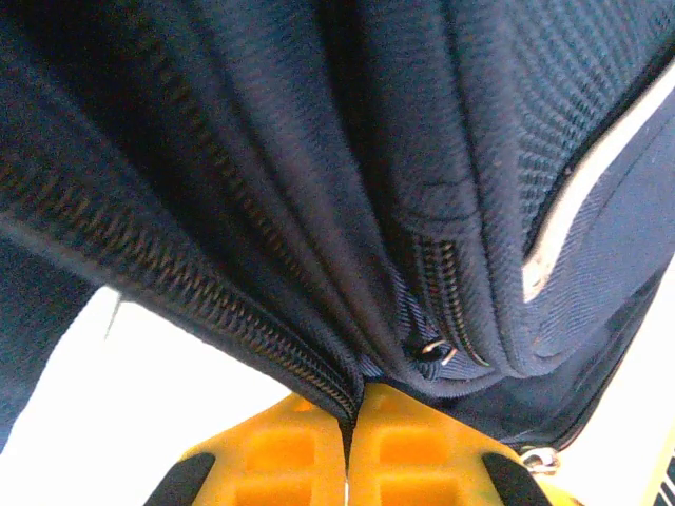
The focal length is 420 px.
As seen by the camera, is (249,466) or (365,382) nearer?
(249,466)

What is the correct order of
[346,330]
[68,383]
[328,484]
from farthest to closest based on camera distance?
[68,383] > [346,330] > [328,484]

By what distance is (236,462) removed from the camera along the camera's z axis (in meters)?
0.061

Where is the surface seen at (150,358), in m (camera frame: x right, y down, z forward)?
(-0.054, 0.030, 0.121)

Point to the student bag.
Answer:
(317, 158)

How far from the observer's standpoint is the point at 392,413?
0.076m

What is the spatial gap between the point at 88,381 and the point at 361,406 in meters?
0.079

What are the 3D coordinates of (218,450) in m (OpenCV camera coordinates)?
(-0.018, 0.030, 0.064)

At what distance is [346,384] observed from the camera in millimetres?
81

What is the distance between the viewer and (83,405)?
115mm

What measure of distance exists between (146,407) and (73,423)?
19 mm

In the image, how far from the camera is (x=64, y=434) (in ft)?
0.378

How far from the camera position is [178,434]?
0.136 m

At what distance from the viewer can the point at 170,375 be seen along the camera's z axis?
0.126m

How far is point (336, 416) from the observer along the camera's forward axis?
2.94 inches

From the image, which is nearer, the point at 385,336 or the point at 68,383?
the point at 385,336

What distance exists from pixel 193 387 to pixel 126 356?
0.084 feet
